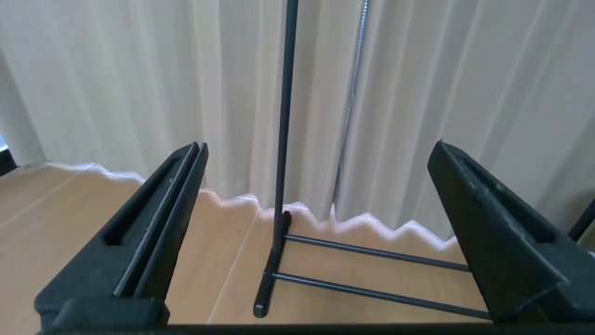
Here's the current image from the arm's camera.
- Would you say the spot at (x=421, y=223) lies more than 3000 millimeters from where the camera is? (yes/no)
- no
- which of the spot at (x=200, y=253) and the spot at (x=379, y=64) does the camera see from farther away
- the spot at (x=200, y=253)
- Based on this photo, what's the distance between the spot at (x=525, y=120) and the spot at (x=219, y=68)?
- approx. 913 millimeters
- What's the camera's distance to the spot at (x=525, y=120)?
- approx. 861 millimeters
